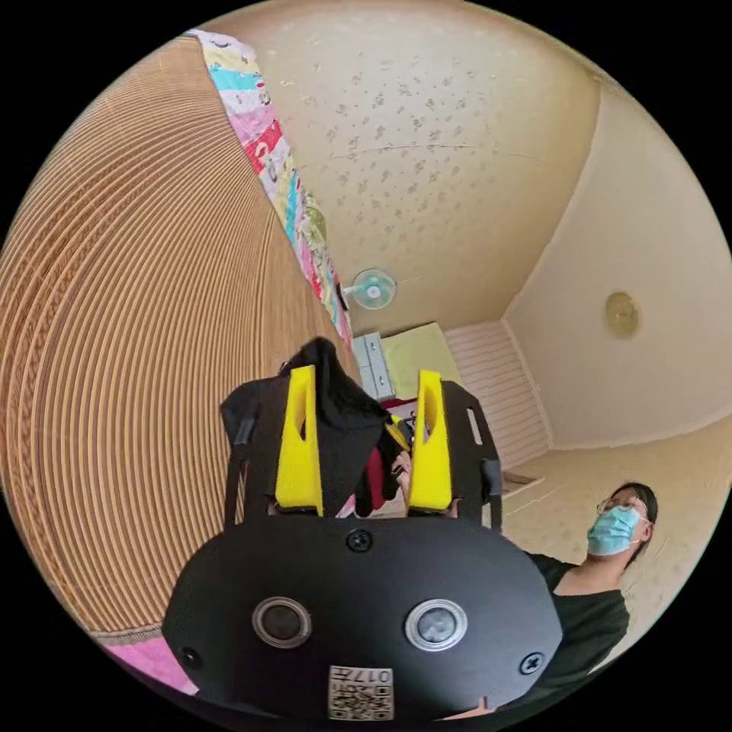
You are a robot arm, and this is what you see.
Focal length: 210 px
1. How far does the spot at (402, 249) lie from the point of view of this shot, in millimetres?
around 2161 millimetres
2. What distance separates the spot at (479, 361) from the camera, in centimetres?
around 370.9 centimetres
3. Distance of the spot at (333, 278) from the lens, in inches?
around 80.3 inches
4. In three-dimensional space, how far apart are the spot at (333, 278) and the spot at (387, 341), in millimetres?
around 1752 millimetres
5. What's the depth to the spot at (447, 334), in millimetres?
around 3928 millimetres
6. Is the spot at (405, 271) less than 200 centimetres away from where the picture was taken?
no
